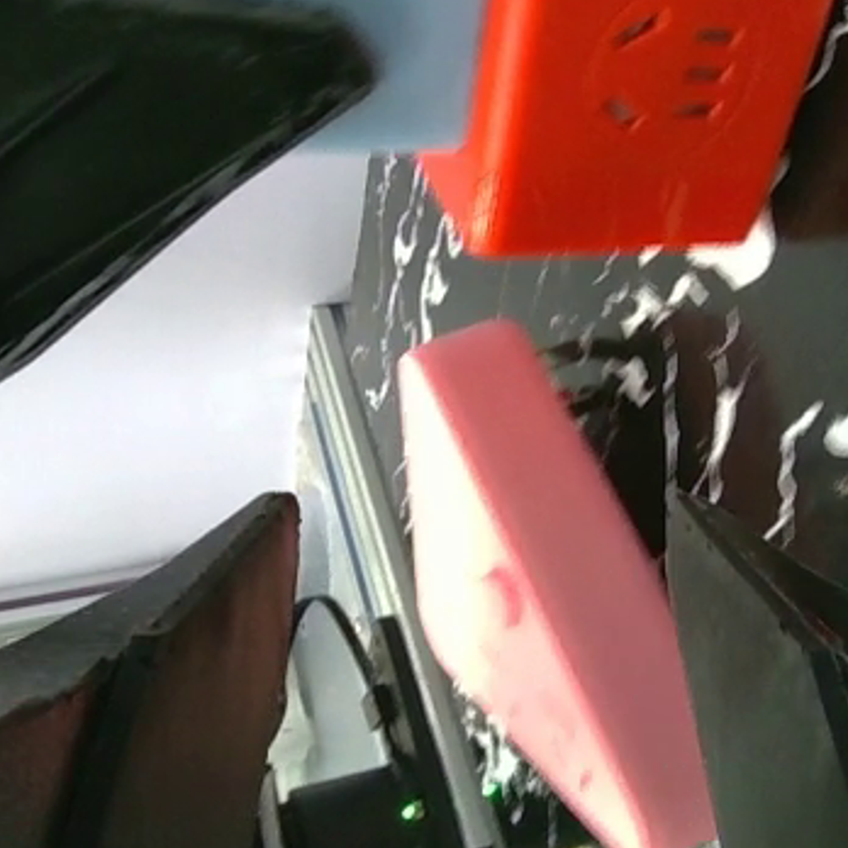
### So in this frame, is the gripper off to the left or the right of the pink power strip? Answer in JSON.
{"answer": "left"}

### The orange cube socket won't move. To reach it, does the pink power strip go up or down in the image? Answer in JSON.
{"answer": "up"}

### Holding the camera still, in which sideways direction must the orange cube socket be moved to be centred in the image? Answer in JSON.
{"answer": "left"}

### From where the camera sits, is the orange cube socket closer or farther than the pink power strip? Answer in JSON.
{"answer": "closer"}

